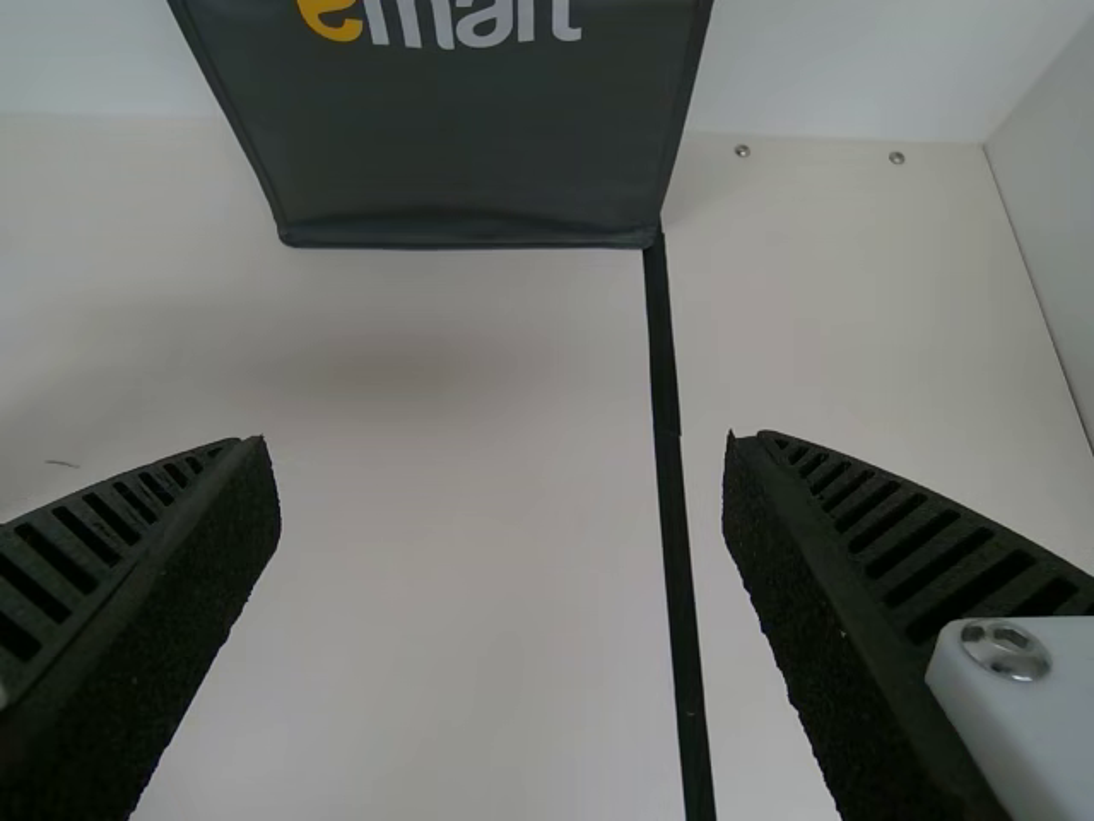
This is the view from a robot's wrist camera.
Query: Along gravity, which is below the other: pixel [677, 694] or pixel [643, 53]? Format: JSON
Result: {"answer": "pixel [677, 694]"}
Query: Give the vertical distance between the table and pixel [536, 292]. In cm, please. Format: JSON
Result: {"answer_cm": 0.0}
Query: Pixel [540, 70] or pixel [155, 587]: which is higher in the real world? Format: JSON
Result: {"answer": "pixel [155, 587]"}
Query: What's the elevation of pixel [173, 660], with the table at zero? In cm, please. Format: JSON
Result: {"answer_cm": 34.3}
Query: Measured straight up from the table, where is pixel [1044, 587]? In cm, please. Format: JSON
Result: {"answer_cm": 36.1}
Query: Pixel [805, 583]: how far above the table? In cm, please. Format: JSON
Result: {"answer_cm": 34.9}
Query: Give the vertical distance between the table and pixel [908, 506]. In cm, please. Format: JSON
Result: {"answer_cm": 34.9}
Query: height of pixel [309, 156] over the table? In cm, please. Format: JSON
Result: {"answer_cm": 9.2}
